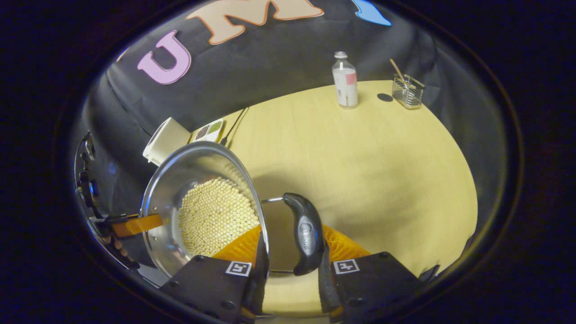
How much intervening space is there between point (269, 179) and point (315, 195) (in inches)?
4.43

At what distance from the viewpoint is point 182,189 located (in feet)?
0.703

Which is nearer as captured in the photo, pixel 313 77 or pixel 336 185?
pixel 336 185

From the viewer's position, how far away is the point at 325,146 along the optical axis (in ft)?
1.071

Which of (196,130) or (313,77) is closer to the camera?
(313,77)

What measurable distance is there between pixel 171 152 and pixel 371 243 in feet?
2.320

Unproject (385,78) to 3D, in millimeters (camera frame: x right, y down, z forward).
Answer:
(401, -412, 390)

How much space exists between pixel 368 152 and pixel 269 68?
0.432m

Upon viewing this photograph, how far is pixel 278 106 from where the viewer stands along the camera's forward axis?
47.1cm

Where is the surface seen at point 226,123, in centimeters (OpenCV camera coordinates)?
(-25.0, -18.8, 51.6)

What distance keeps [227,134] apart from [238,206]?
0.331 m

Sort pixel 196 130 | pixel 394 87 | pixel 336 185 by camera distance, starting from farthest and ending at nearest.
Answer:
1. pixel 196 130
2. pixel 394 87
3. pixel 336 185

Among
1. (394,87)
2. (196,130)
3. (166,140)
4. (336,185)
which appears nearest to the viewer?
(336,185)

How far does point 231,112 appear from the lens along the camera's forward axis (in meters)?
0.545

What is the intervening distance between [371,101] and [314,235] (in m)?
0.461

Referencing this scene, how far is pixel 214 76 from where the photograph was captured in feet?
1.235

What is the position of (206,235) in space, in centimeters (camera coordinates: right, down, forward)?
(-13.1, 12.7, 17.7)

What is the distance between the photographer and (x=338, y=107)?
1.262 ft

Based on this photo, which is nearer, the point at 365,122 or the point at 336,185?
the point at 336,185

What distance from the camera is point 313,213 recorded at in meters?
0.111

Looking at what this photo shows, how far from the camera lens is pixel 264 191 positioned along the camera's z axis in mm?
310

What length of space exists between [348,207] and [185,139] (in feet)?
2.260

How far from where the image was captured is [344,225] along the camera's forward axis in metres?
0.224
